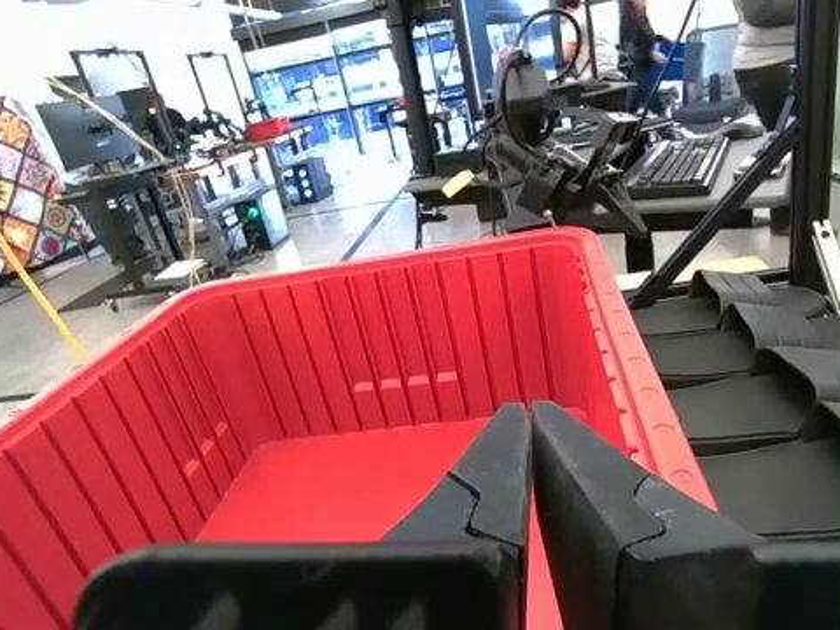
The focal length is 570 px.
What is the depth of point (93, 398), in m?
0.45
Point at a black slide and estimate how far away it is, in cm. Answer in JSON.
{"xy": [683, 315], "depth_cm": 72.5}
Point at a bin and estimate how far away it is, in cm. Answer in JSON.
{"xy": [305, 382], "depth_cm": 64.4}
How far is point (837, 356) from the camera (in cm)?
53.2
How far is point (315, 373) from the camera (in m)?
0.64
